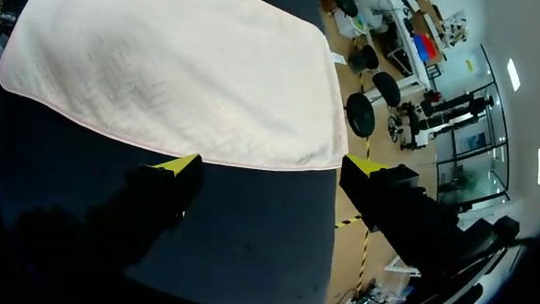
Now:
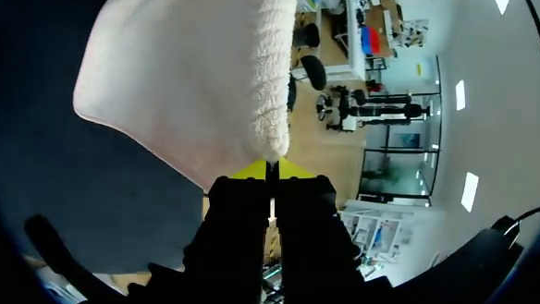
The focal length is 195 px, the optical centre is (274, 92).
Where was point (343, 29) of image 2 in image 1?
[393, 45]
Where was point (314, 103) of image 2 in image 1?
[386, 126]
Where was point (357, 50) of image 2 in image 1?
[417, 58]
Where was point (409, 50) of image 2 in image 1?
[455, 48]
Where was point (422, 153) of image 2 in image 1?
[490, 150]
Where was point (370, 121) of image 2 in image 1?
[440, 130]
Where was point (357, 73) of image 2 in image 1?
[423, 81]
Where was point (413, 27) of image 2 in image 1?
[453, 23]
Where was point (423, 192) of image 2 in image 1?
[499, 190]
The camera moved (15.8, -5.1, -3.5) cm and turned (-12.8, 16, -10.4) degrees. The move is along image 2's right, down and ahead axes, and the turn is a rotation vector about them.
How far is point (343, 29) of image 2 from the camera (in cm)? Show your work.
Same point in image 1: (393, 45)
Lens distortion: too large to triangulate
Depth ≈ 280.0 cm
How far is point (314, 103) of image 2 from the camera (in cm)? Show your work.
Same point in image 1: (386, 126)
Lens distortion: too large to triangulate
Depth ≈ 245.1 cm
